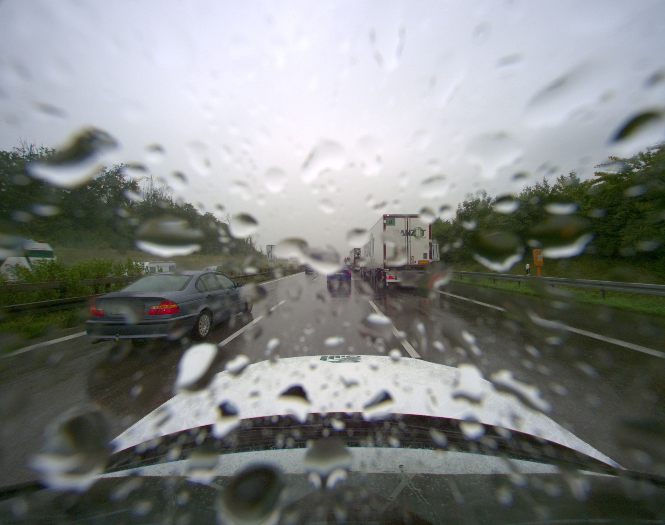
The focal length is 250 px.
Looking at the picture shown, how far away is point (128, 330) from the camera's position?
379cm

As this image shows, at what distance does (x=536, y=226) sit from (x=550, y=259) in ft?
7.80

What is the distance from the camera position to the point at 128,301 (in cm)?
396

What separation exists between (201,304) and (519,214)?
2243 centimetres

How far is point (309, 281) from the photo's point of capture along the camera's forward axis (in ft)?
119

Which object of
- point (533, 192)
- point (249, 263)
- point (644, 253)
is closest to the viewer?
point (644, 253)

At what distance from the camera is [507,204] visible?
76.1 feet

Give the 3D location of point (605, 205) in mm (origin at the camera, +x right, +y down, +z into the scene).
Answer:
(13212, -2713, 12244)

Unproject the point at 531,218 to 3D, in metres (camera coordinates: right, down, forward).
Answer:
(15.08, -3.23, 19.29)

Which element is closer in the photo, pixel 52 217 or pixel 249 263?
pixel 249 263

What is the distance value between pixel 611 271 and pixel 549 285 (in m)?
3.80

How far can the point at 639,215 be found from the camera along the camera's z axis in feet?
36.5

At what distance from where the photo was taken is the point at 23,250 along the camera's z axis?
1272 cm

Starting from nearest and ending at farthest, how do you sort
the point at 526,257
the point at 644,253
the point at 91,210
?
1. the point at 644,253
2. the point at 526,257
3. the point at 91,210

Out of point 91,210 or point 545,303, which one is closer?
point 545,303

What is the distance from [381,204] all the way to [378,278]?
3.89 metres

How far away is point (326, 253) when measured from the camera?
17.2 meters

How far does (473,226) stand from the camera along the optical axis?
80.1 ft

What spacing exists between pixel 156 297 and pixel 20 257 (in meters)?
15.6

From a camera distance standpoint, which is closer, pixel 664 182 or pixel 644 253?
pixel 664 182

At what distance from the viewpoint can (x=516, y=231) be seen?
17915 millimetres

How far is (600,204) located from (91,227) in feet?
334

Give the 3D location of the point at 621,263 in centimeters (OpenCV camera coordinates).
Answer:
(1341, 11, 1173)
